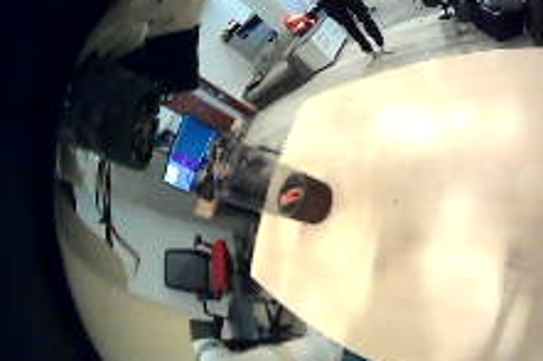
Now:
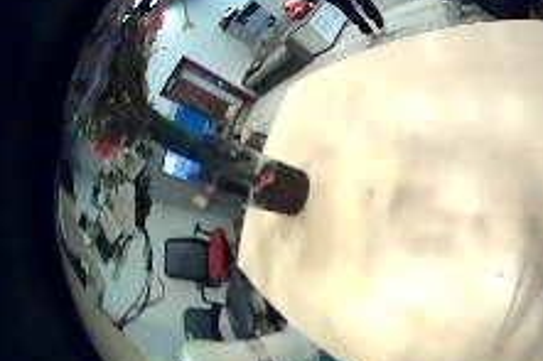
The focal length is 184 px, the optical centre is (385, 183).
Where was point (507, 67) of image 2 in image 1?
[505, 92]
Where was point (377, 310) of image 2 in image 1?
[403, 303]
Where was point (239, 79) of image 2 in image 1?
[240, 93]
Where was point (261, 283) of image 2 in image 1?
[281, 290]
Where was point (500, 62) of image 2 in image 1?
[498, 87]
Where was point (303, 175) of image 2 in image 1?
[326, 186]
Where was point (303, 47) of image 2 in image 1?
[304, 64]
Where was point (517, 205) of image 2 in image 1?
[517, 204]
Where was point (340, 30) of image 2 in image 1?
[340, 48]
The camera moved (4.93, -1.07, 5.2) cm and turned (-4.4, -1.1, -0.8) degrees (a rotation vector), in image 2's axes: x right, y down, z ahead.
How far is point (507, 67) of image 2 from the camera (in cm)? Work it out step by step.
Match in image 1: (505, 92)
Lens distortion: too large to triangulate
Estimated depth ≈ 25.6 cm
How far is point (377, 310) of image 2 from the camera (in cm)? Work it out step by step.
Match in image 1: (403, 303)
Lens distortion: too large to triangulate
Estimated depth ≈ 25.9 cm
